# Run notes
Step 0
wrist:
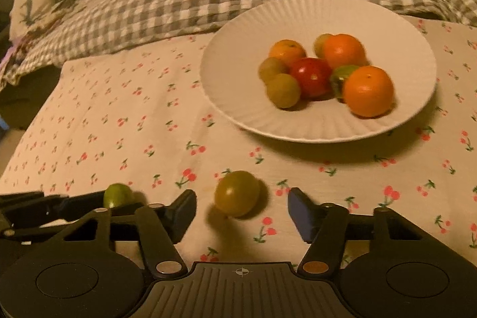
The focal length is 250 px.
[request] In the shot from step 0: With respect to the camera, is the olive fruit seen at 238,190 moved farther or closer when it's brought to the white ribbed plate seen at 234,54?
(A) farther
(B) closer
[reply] (A) farther
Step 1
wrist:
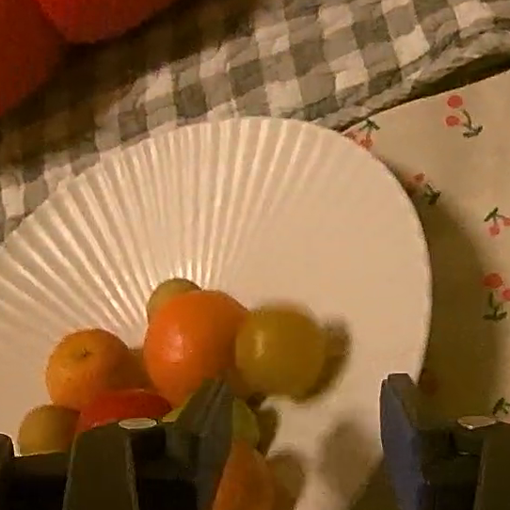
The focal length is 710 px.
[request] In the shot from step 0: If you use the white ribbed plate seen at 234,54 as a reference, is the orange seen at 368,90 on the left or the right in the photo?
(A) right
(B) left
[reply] (A) right
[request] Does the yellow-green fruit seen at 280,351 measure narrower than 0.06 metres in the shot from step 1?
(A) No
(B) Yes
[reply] (B) Yes
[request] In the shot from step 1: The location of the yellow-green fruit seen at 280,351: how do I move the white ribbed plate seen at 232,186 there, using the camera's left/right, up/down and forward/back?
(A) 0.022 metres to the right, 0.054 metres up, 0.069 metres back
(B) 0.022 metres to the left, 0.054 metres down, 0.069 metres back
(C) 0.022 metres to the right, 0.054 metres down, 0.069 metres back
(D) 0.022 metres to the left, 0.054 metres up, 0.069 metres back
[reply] (C) 0.022 metres to the right, 0.054 metres down, 0.069 metres back
